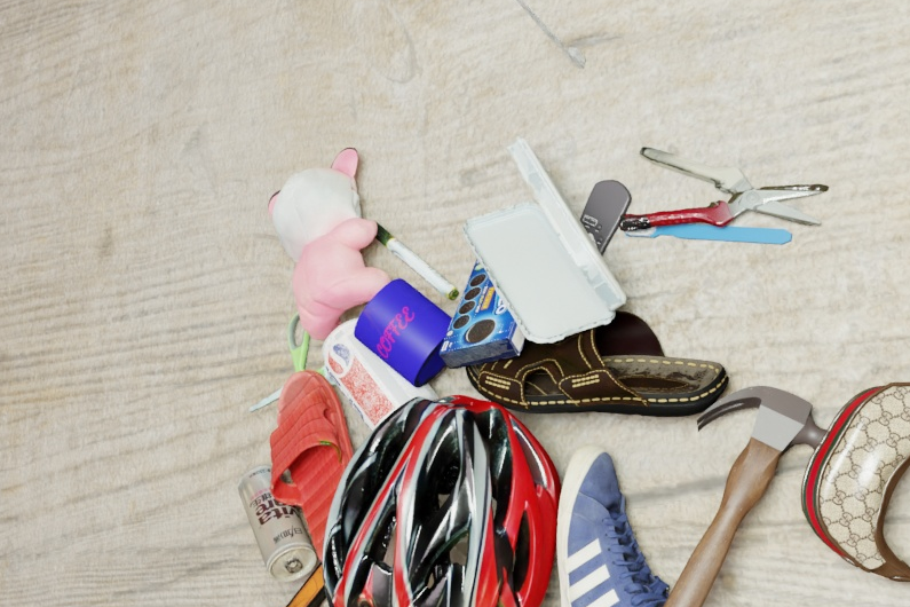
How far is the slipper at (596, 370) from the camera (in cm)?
99.3
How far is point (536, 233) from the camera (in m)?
0.96
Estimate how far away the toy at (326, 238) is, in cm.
119.0
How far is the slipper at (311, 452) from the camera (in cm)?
114.2
